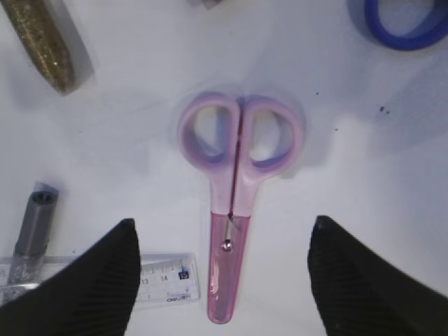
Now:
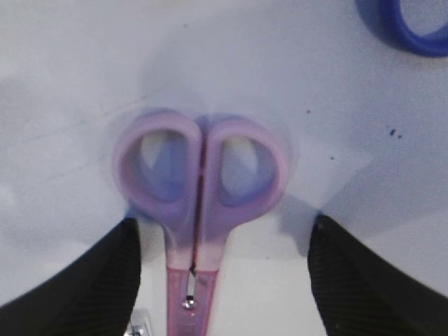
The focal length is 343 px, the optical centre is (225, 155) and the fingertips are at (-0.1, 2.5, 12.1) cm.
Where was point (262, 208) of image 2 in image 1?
[283, 166]
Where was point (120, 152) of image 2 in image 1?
[182, 124]
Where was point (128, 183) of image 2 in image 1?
[186, 146]
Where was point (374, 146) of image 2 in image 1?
[368, 120]
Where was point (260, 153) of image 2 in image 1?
[282, 125]
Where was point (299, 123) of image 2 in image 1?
[310, 102]
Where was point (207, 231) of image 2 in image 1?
[242, 183]
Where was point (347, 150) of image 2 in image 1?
[347, 123]
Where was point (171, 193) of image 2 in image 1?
[216, 155]
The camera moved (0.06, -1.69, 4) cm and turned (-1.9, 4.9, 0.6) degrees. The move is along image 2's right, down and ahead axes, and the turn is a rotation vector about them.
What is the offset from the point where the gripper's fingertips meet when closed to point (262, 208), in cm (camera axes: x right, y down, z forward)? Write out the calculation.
In image 1: (283, 166)
Lens distortion: small
Corrected for the turn = (283, 166) rotated by (1.9, -4.9, -0.6) degrees = (253, 154)
Shift in y = 154 - 208 = -54 px
Pixels from centre = 154 - 155 = -1 px
Depth = (focal length · move down - pixels from centre · move ahead) / shift = (343 · (-1.69) - (-1) · 4) / (-54) = (-579.67 - (-4)) / (-54) = -575.67 / (-54) = 10.7 cm
Right of the camera = (x - centre x) · depth / focal length = (262 - 225) · 10.7 / 343 = 1.2 cm
Down from the camera = (y - centre y) · depth / focal length = (208 - 155) · 10.7 / 343 = 1.7 cm
From the fingertips = (right, down, depth) - fingertips = (1.2, 1.7, 10.7) - (-0.1, 2.5, 12.1) = (1.3, -0.8, -1.4) cm
Between the fingers? maybe
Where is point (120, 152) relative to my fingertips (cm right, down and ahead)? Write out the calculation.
In image 1: (182, 124)
Lens distortion: small
Corrected for the turn = (182, 124) rotated by (1.9, -4.9, -0.6) degrees = (151, 113)
Shift in y = 113 - 152 = -39 px
Pixels from centre = 113 - 155 = -42 px
Depth = (focal length · move down - pixels from centre · move ahead) / shift = (343 · (-1.69) - (-42) · 4) / (-39) = (-579.67 - (-168)) / (-39) = -411.67 / (-39) = 10.6 cm
Right of the camera = (x - centre x) · depth / focal length = (120 - 225) · 10.6 / 343 = -3.2 cm
Down from the camera = (y - centre y) · depth / focal length = (152 - 155) · 10.6 / 343 = -0.1 cm
From the fingertips = (right, down, depth) - fingertips = (-3.2, -0.1, 10.6) - (-0.1, 2.5, 12.1) = (-3.1, -2.6, -1.5) cm
Between the fingers? no
